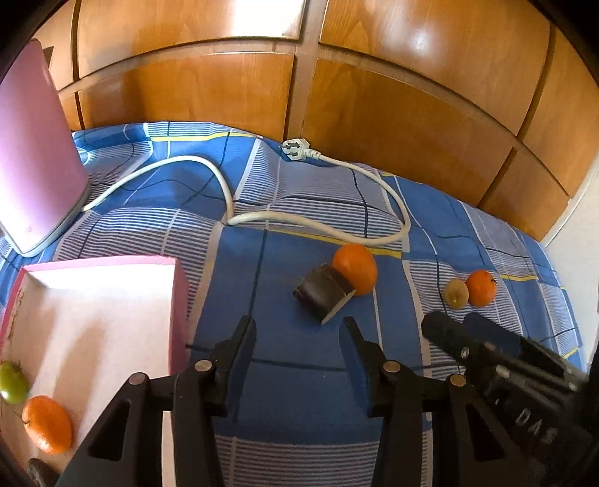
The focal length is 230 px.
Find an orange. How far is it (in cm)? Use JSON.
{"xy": [354, 262], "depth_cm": 15.9}
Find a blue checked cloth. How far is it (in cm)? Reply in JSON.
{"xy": [300, 428], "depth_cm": 10.9}
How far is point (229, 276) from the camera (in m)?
0.16
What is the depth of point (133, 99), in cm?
20.8
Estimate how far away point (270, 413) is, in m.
0.11
